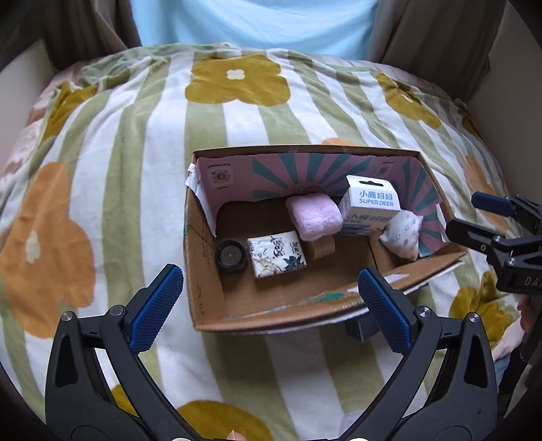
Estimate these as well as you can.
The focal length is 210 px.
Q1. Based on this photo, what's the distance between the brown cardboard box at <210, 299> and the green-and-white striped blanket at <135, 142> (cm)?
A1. about 26.6cm

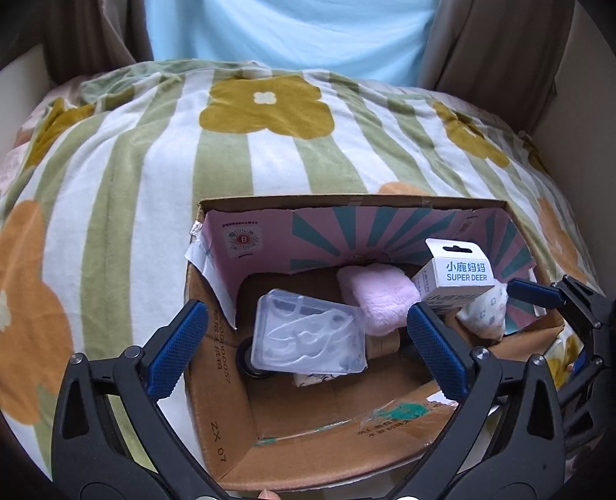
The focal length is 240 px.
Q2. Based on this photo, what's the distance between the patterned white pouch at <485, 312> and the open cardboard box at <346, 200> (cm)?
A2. about 19.4cm

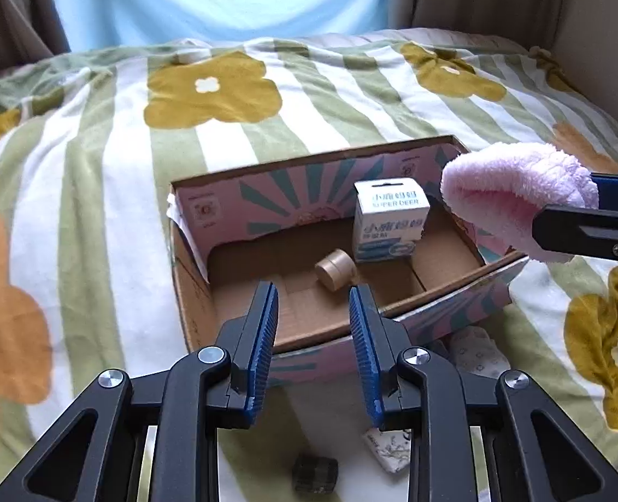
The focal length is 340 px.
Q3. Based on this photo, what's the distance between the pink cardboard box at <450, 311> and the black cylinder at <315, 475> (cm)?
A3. about 18.1cm

